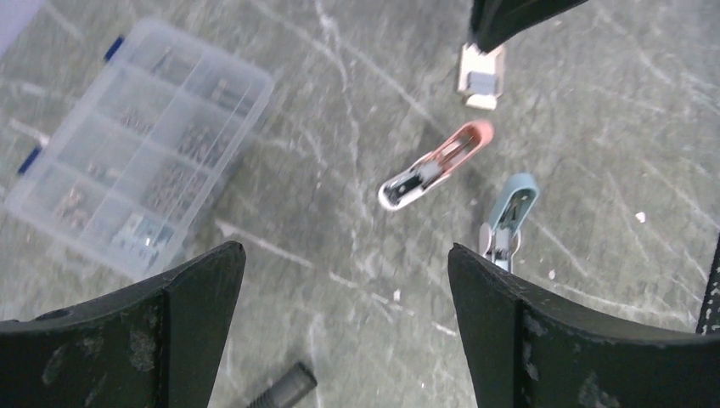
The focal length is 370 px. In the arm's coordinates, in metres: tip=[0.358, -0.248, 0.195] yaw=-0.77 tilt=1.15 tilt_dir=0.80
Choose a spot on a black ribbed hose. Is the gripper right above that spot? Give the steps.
Black ribbed hose: at (295, 384)
Where the gripper would land: (350, 279)
Offset right in the image ≈ -0.040 m
Offset up in the image ≈ -0.082 m
Image right, in the arm's axes = (cos(yaw), sin(yaw)) = (cos(-0.77), sin(-0.77)) = (0.718, -0.696)
Image up, in the arm's axes = (-sin(yaw), cos(yaw)) = (0.696, 0.718)
Move = offset right * image right + offset up * image up = -0.040 * (0.718, -0.696) + (-0.082) * (0.696, 0.718) = (-0.086, -0.031) m
New position = tip + move = (0.358, -0.248) + (-0.086, -0.031) = (0.272, -0.279) m
Distance to move = sqrt((-0.086)^2 + (-0.031)^2) = 0.091 m
Lined up (within 0.02 m)? 0.091 >= 0.02, so no
